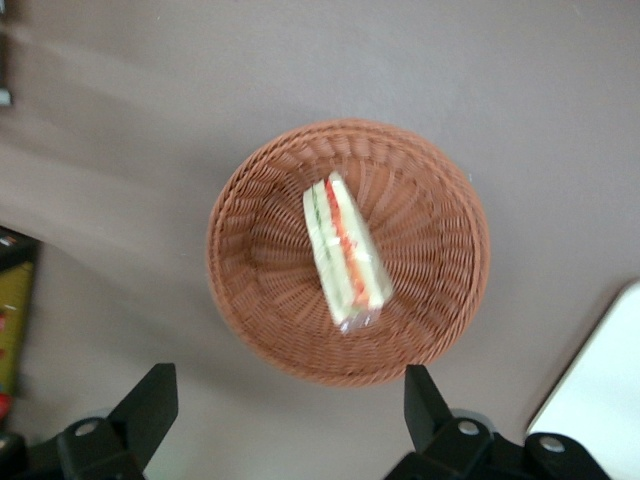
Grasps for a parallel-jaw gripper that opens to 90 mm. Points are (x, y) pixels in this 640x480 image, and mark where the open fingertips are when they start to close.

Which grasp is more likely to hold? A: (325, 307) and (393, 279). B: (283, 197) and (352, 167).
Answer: A

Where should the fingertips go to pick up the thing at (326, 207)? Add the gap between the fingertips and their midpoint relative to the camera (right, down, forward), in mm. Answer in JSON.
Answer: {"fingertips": [[306, 290], [391, 253]], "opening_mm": 85, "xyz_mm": [23, 25, 356]}

